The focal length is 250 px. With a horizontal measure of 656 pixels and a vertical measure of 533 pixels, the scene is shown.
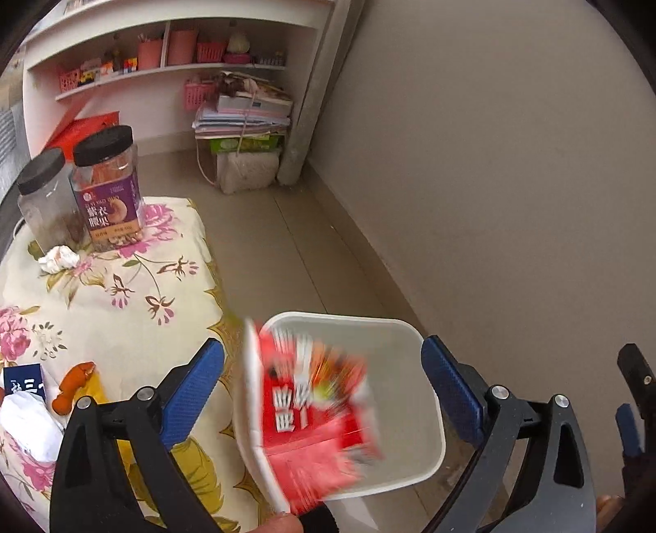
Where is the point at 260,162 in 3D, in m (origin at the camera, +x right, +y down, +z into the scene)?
(-0.216, -0.377, 0.804)

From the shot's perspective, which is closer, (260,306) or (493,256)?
(493,256)

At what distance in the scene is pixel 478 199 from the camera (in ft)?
1.336

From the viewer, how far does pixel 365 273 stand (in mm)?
758

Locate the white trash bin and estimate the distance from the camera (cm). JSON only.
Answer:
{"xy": [414, 336], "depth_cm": 33.6}

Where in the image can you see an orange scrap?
(74, 385)

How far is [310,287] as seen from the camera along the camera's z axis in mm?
688

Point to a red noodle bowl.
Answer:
[315,418]

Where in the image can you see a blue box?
[24, 385]

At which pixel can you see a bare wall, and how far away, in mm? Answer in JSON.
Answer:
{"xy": [492, 164], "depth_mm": 361}

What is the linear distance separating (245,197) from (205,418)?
0.794 metres

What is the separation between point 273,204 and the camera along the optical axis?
86.9cm

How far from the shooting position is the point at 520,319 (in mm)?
354

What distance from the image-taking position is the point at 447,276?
0.504 metres

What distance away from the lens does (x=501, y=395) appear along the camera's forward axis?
0.061m

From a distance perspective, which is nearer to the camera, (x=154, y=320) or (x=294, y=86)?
(x=154, y=320)

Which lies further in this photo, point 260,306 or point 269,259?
point 269,259

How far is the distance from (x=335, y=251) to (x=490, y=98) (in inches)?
24.42

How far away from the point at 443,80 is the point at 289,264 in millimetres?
630

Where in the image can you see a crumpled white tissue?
[59,258]

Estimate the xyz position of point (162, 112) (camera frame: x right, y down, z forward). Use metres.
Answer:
(-0.721, -0.712, 0.795)

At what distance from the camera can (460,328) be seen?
48.6 centimetres

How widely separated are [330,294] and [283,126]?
582mm
